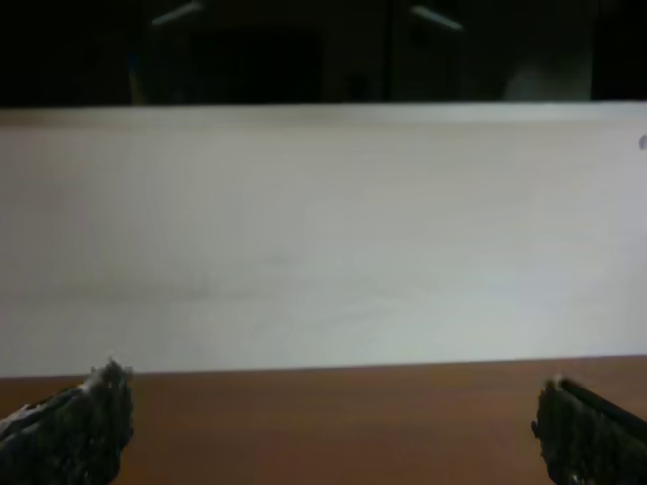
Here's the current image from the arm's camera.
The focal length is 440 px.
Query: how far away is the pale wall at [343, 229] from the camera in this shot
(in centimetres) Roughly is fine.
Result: about 62 cm
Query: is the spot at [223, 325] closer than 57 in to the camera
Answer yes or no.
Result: yes
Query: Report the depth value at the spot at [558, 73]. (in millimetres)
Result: about 605 mm
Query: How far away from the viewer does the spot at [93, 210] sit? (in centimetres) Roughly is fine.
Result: about 61 cm
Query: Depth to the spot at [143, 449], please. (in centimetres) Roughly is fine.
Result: about 49 cm
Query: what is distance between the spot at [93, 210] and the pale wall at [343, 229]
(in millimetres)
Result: about 344 mm
